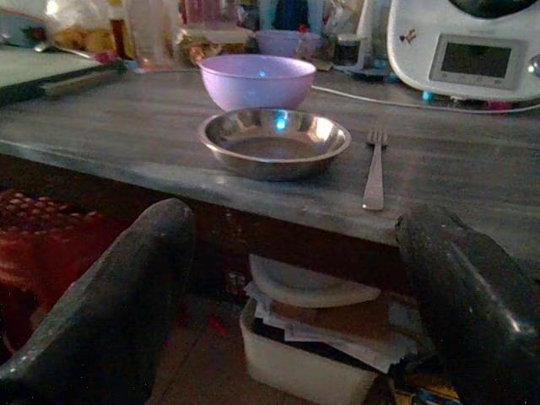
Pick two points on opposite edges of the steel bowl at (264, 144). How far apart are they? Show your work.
True size ≈ 12.5 cm
Endpoints: (205, 144), (348, 144)
Size in the image = 348 - 205 = 143 px
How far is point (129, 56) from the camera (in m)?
0.679
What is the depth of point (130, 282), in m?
0.063
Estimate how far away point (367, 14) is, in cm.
68.7
